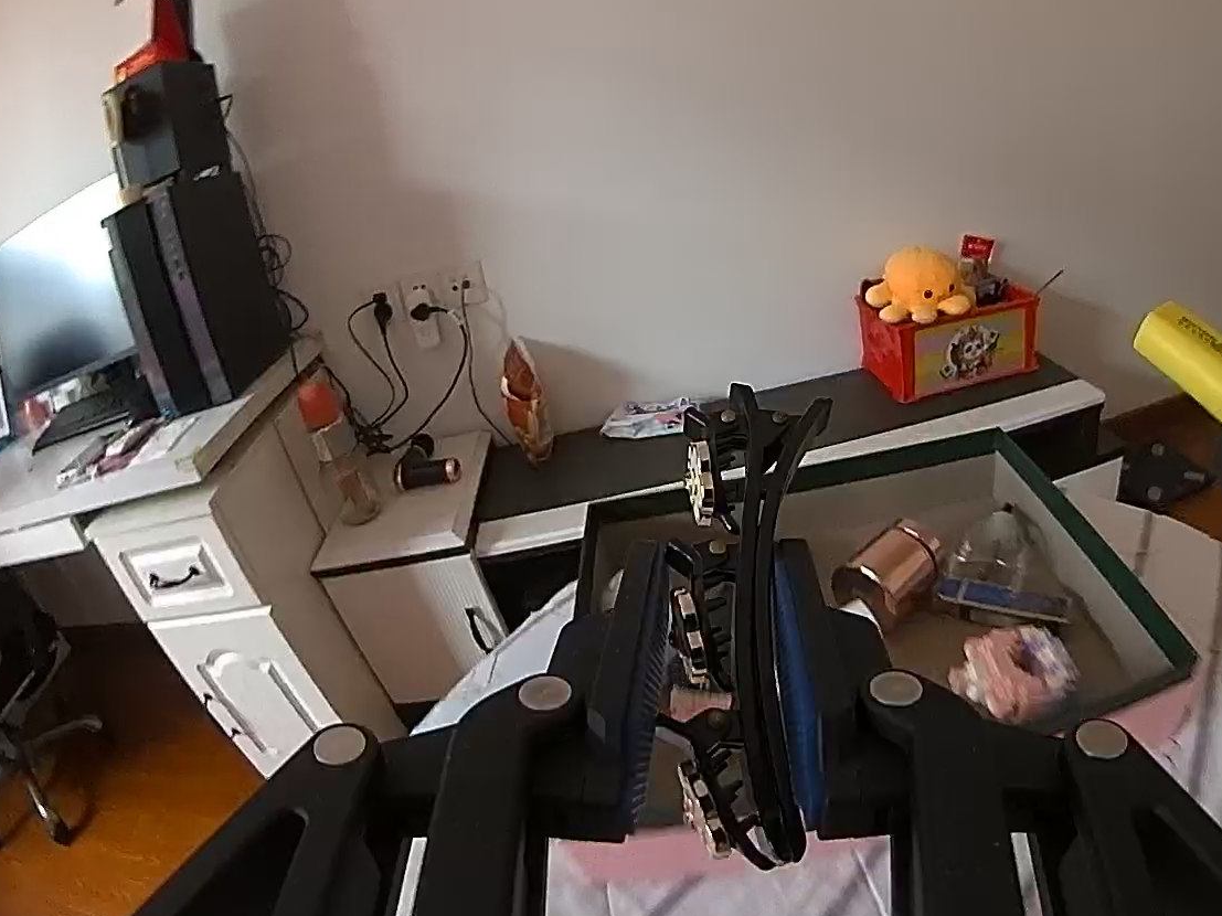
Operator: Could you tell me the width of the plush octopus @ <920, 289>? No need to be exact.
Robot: 184 millimetres wide.
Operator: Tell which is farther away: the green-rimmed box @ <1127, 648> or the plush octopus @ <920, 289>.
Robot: I'd go with the plush octopus.
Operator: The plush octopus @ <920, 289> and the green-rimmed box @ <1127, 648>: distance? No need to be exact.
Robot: approx 992 millimetres
